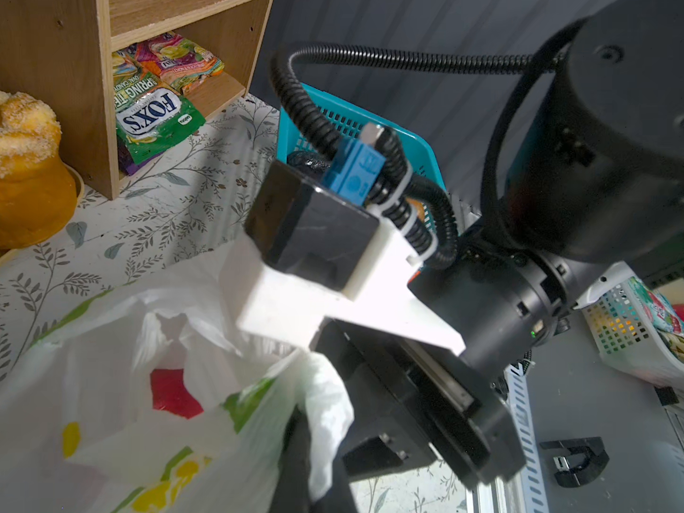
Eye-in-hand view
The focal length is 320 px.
- farther of the spot at pixel (11, 51) and the spot at pixel (663, 406): the spot at pixel (663, 406)
- Euclidean the spot at pixel (450, 343)–the spot at pixel (80, 196): 38.1 cm
- est. distance the spot at pixel (663, 406) to the spot at pixel (143, 89): 103.0 cm
- camera depth of the spot at pixel (300, 14): 53.5 cm
- deeper object, the spot at pixel (143, 89) vs the spot at pixel (450, 343): the spot at pixel (143, 89)
- the spot at pixel (226, 3) observed depth: 35.4 cm
- range to the spot at pixel (80, 196): 31.2 cm
